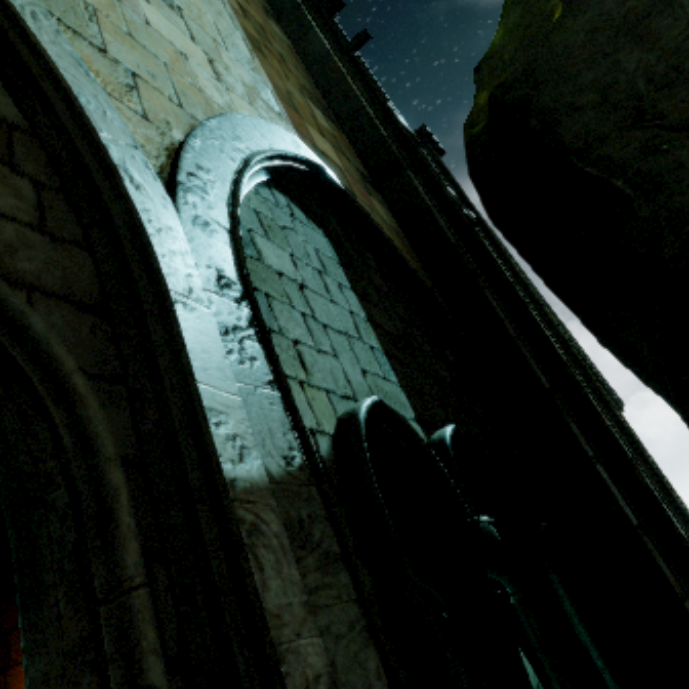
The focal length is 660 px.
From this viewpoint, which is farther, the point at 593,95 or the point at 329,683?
the point at 593,95

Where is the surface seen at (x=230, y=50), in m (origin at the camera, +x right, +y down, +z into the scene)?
(-0.92, -2.36, 4.94)

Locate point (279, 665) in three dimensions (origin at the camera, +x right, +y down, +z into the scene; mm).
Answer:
(-151, 680, 1502)

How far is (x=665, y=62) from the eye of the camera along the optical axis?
3943mm

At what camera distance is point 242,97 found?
4.41 m

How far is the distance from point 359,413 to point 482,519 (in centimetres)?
83

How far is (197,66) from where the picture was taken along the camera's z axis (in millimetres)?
3904

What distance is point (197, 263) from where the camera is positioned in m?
2.28

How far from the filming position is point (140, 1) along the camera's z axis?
12.0ft

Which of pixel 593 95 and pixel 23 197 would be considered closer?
pixel 23 197

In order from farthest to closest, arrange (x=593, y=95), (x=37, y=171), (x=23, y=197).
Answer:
(x=593, y=95) → (x=37, y=171) → (x=23, y=197)

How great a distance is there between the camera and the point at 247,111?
4286 mm

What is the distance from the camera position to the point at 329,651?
5.74 feet

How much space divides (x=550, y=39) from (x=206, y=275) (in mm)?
3515

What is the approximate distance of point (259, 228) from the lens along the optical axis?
3.38 m

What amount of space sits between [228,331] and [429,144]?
457 inches

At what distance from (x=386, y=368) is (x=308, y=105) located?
3671 millimetres

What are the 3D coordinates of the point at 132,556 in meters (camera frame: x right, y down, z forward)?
(-0.43, 0.42, 1.32)

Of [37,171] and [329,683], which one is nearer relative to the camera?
[329,683]

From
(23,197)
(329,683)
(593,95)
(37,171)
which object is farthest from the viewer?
(593,95)

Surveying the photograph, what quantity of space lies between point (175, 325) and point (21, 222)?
0.53 metres

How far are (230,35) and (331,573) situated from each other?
474 cm

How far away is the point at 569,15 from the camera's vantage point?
4547 mm
